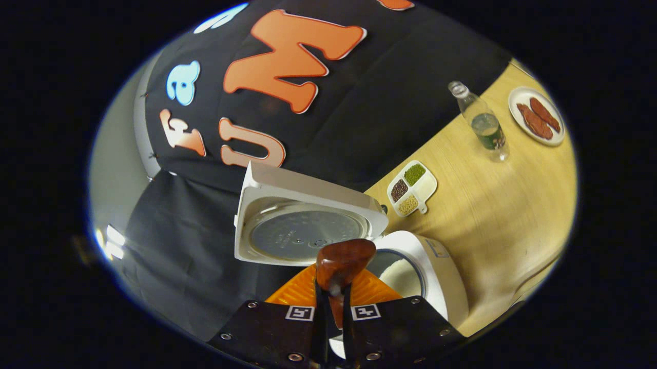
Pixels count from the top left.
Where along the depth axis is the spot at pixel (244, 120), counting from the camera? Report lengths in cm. 46.8 centimetres
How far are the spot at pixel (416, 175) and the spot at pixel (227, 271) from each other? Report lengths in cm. 109.1 centimetres
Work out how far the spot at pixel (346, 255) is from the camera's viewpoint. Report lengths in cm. 8.3 centimetres
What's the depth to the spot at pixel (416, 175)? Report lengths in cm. 46.4 centimetres
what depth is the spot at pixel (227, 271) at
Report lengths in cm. 70.6 centimetres
